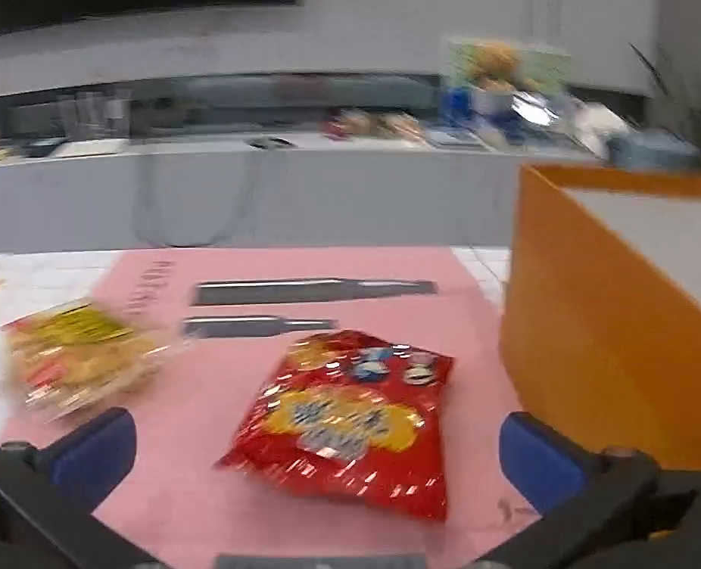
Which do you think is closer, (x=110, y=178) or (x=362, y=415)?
(x=362, y=415)

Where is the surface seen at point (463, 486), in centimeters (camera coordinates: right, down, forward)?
(4.8, 8.4, 22.3)

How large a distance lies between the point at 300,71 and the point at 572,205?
149.0 cm

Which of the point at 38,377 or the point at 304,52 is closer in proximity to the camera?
the point at 38,377

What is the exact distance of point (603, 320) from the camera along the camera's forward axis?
19.0 centimetres

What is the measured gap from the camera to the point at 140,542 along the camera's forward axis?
7.45 inches

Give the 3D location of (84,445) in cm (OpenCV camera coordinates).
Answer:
(-5.4, 3.3, 10.4)

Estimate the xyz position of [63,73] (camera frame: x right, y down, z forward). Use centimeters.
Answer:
(-87.6, -65.2, 149.6)

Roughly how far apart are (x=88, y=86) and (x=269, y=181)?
688mm

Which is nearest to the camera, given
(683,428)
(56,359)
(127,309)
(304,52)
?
(683,428)

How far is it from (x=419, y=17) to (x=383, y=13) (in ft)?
0.348

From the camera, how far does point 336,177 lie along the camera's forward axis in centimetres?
143.6

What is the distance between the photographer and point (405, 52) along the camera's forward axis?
156.6cm

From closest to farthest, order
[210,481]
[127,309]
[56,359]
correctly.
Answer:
[210,481] < [56,359] < [127,309]

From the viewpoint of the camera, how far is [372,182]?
144.9 centimetres

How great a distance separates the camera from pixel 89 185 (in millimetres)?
1382

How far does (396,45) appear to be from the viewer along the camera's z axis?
155.6 cm

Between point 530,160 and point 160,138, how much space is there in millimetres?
1040

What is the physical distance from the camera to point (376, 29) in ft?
5.018

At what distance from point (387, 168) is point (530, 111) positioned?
0.485m

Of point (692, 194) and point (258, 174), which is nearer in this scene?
point (692, 194)

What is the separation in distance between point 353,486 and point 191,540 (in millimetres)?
66

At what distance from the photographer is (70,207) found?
4.596 feet
